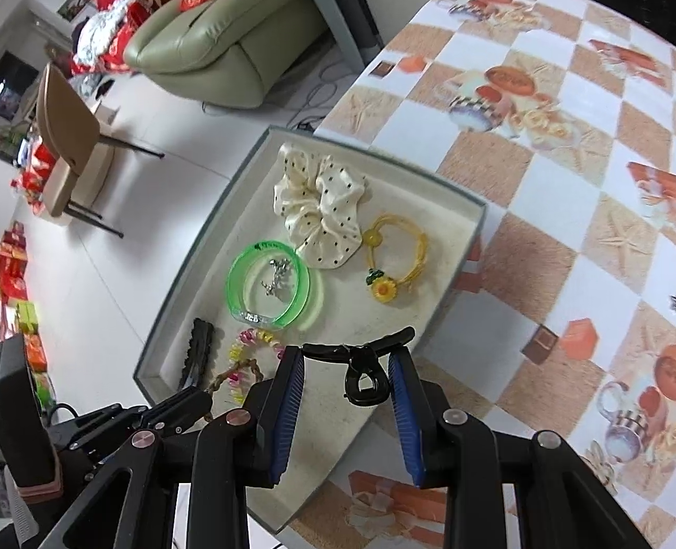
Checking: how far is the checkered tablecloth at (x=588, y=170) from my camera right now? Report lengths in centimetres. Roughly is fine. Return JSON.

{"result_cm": 20}

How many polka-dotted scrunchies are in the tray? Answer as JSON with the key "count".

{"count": 1}

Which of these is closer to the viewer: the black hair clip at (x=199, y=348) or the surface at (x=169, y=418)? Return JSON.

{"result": "surface at (x=169, y=418)"}

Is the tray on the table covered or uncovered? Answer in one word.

Uncovered

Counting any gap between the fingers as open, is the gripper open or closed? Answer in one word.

Open

